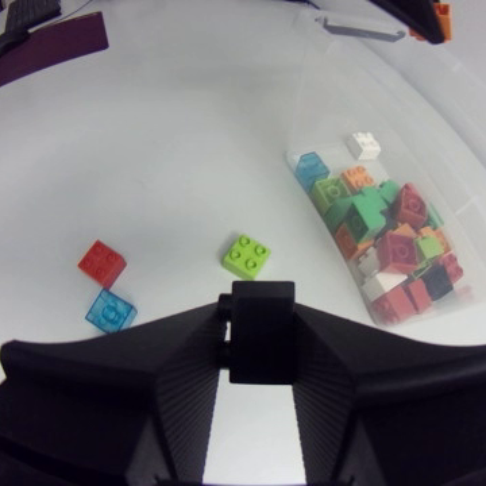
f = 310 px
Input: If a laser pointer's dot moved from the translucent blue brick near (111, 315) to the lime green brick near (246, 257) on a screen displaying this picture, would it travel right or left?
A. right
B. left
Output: A
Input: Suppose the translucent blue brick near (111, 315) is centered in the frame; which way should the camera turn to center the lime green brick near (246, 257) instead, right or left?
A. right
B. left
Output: A
